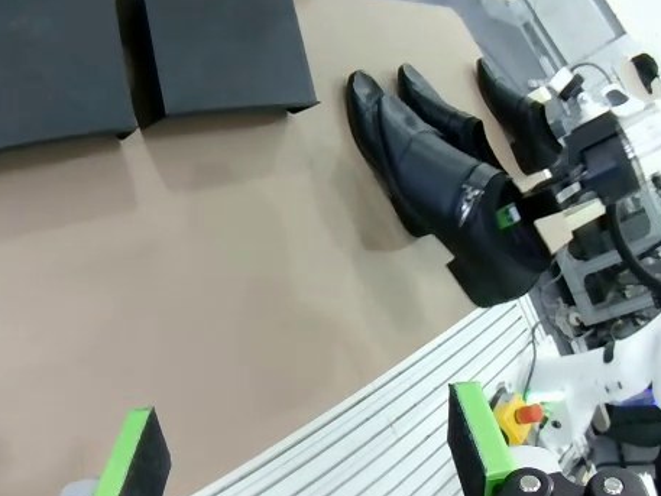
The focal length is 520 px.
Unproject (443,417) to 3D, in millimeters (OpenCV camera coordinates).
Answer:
(199, 293, 871)

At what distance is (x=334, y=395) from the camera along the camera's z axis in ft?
1.941

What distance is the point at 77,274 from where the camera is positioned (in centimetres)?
45.9

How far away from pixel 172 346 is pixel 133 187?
0.173 meters

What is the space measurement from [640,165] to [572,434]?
27.38 inches

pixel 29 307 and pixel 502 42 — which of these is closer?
pixel 29 307

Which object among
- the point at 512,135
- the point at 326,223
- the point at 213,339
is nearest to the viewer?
the point at 213,339

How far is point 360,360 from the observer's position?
0.632 metres

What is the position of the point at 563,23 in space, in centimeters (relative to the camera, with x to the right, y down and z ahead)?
(169.3, -160.9, 330.0)

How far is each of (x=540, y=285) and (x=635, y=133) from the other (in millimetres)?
2262

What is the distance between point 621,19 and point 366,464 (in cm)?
317.3

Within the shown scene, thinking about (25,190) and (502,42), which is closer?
(25,190)

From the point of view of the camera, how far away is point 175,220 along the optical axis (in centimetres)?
54.3

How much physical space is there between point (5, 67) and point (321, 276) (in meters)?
0.425

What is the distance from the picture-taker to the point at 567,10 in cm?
318.4

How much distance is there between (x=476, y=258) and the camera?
1.802 ft

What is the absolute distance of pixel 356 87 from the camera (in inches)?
30.14

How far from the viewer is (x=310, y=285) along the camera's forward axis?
62.4cm

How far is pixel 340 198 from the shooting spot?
0.700m

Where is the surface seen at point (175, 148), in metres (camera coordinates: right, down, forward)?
(-0.175, -0.114, 0.573)

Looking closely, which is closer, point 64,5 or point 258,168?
point 64,5

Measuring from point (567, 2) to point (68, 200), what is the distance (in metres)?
3.682

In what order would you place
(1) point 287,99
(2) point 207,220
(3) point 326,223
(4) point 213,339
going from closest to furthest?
(4) point 213,339
(2) point 207,220
(1) point 287,99
(3) point 326,223
